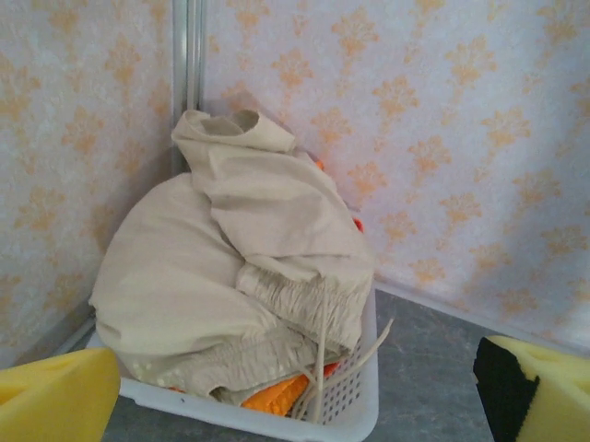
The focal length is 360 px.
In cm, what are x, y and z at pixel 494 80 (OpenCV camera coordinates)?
(24.2, -16.8, 42.6)

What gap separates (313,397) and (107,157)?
1.186 feet

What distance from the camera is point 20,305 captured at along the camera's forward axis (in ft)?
1.251

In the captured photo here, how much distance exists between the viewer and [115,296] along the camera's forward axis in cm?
34.1

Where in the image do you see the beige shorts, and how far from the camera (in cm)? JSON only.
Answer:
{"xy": [222, 277], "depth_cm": 38.1}

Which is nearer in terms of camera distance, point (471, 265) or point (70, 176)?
point (70, 176)

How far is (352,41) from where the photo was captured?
1.480 feet

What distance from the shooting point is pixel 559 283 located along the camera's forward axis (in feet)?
1.743

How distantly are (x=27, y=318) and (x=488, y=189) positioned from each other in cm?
58.9

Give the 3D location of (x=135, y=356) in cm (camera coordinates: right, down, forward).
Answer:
(-14.1, 12.2, 32.6)

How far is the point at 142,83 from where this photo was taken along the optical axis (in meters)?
0.452

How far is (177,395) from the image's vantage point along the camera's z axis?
296mm

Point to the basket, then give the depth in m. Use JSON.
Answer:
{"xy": [359, 405], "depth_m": 0.325}

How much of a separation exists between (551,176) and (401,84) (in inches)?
8.91

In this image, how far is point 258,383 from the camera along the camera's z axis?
334 millimetres

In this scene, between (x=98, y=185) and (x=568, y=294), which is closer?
(x=98, y=185)

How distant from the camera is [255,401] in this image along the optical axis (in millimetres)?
332

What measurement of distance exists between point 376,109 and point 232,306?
1.045 ft
